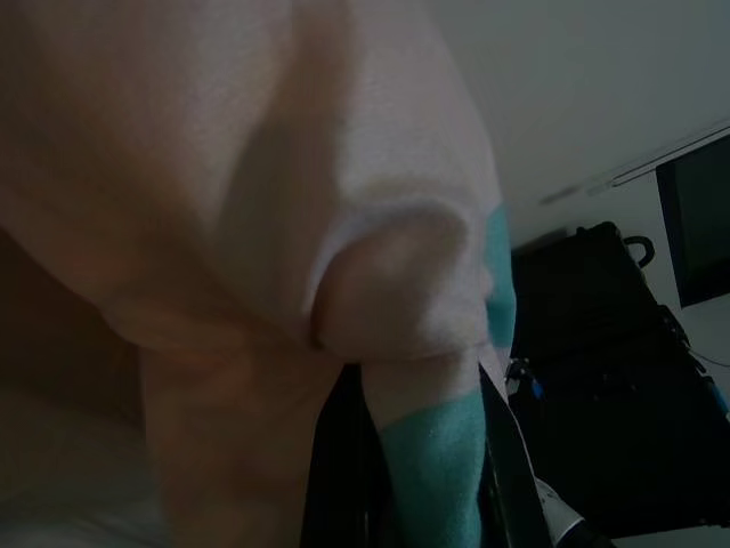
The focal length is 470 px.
In three-dimensional space, how far apart are the spot at pixel (421, 193) and the spot at pixel (356, 32)?
=> Estimated: 2.8 cm.
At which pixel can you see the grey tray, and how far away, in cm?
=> I can't spot any grey tray.
Locate the teal-marked fabric with one point.
=> (423, 456)
What's the distance to the spot at pixel (161, 73) from the camera position?
=> Roughly 6.6 cm from the viewpoint.
